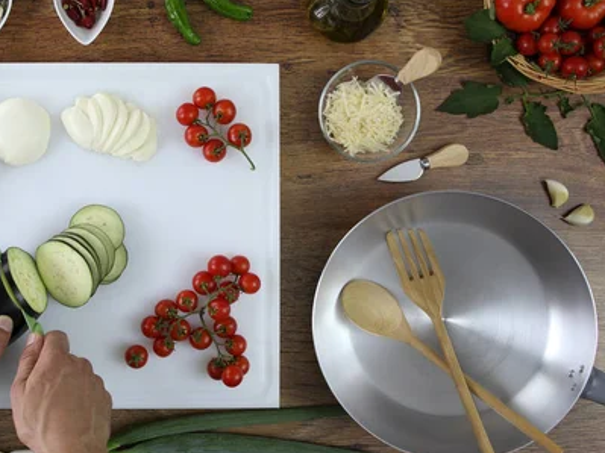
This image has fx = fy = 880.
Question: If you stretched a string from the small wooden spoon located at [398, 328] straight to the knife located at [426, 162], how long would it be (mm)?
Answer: 179 mm

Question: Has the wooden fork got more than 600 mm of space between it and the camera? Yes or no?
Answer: yes

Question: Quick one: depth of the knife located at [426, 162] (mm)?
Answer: 930 mm

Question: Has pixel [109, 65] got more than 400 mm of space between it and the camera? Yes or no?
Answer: yes

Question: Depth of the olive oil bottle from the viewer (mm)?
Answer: 869 mm

